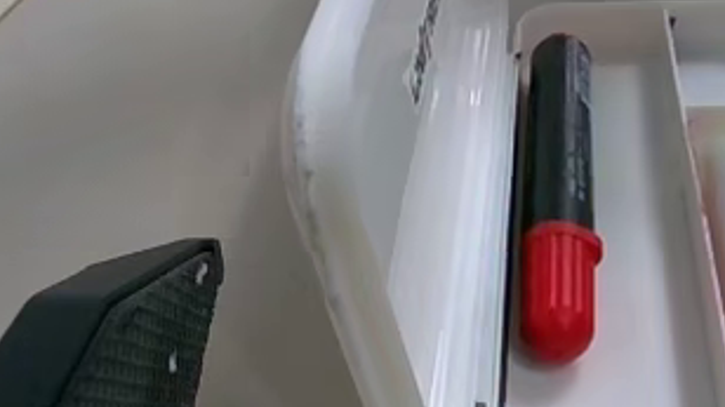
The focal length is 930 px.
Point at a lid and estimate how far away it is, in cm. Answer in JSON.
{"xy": [406, 74], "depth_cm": 14.7}
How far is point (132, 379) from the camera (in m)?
0.078
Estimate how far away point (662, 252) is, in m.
0.223
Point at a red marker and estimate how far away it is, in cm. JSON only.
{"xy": [561, 248], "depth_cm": 20.3}
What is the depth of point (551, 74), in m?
0.255
